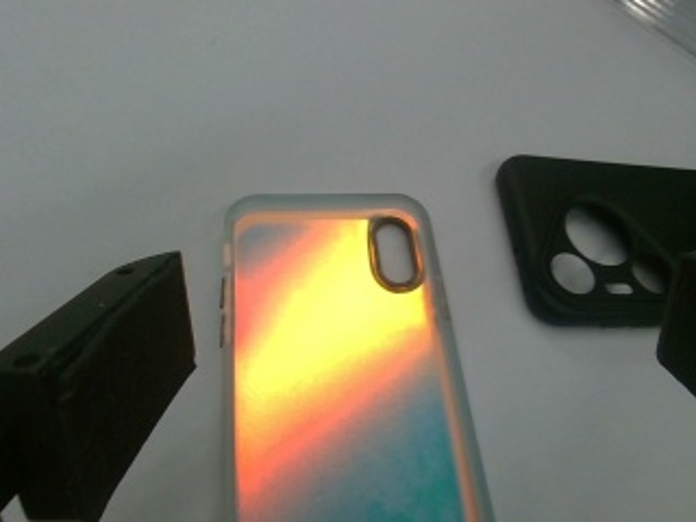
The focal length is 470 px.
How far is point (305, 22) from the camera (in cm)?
23.5
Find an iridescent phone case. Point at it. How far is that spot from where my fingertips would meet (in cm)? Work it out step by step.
Where the fingertips would meet: pixel (416, 269), depth: about 11.2 cm
Iridescent phone case: pixel (349, 442), depth: about 14.4 cm
Forward = object depth - fingertip depth = 14.4 - 11.2 = 3.2 cm
Right of the fingertips: about -1.8 cm
Down from the fingertips: about 5.3 cm
Total distance = sqrt(forward^2 + right^2 + down^2) = sqrt(3.2^2 + (-1.8)^2 + 5.3^2) = 6.4 cm
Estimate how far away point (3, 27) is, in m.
0.20
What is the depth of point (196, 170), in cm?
18.0
